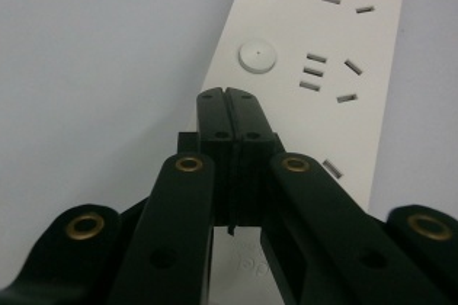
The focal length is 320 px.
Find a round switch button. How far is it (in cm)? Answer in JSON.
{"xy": [256, 55], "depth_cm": 12.5}
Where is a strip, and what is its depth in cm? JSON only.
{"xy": [317, 66], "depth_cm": 12.4}
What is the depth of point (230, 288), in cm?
8.7
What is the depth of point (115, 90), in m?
0.154
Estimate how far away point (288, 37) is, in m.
0.129
